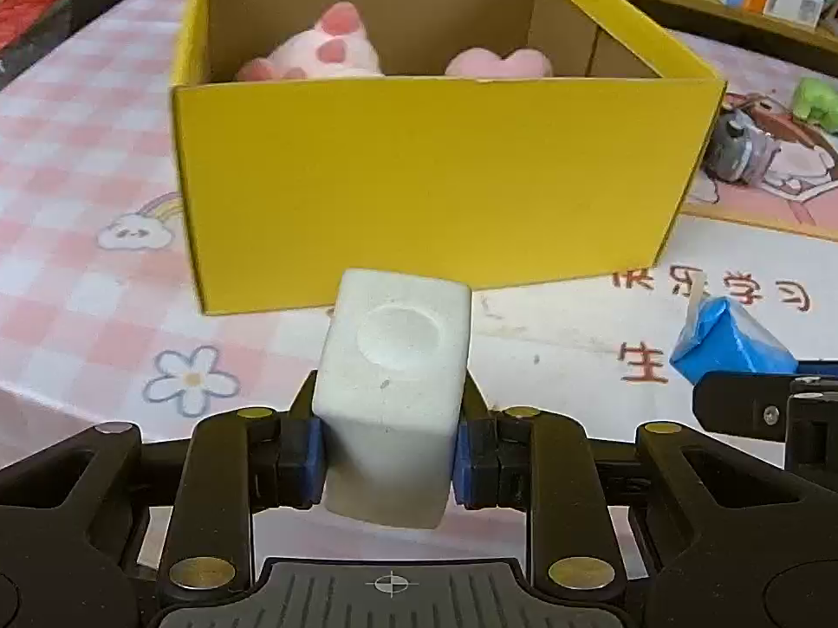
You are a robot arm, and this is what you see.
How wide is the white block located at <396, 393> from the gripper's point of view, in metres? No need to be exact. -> 0.03 metres.
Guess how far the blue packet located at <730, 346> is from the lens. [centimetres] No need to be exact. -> 18 centimetres.
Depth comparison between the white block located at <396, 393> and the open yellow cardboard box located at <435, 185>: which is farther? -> The open yellow cardboard box.
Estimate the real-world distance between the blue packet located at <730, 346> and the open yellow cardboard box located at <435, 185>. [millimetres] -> 132 millimetres.
